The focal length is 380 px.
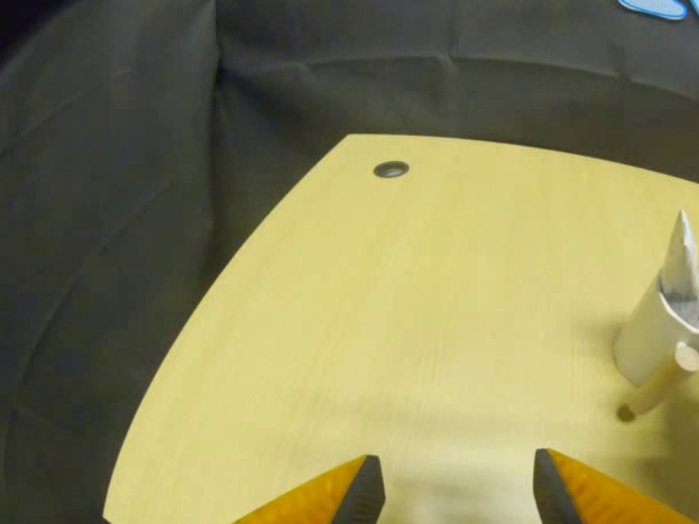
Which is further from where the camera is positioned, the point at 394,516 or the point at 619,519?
the point at 394,516

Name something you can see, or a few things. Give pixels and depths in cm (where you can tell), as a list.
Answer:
- cup (660, 331)
- bench (413, 325): 38.4 cm

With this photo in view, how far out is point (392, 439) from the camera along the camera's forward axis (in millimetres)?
291

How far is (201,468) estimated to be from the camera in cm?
29.6

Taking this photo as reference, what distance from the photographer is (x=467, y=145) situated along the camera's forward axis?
648 mm

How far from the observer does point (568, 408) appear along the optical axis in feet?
0.890

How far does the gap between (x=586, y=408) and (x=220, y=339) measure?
1.354 feet

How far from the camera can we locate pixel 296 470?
0.925 ft

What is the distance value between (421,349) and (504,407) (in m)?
0.107

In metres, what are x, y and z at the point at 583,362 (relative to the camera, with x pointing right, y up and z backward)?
(0.233, -0.114, -0.302)

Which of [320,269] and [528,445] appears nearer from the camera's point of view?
[528,445]

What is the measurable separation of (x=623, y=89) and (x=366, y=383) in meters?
0.648

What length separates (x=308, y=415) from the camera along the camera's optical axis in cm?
32.5

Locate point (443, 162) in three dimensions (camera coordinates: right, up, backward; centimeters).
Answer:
(15.4, 20.2, -61.4)

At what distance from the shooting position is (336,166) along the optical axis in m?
0.662

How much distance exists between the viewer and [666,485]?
0.582ft

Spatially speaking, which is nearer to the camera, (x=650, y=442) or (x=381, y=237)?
(x=650, y=442)

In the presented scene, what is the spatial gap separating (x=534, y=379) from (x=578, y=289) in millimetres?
152
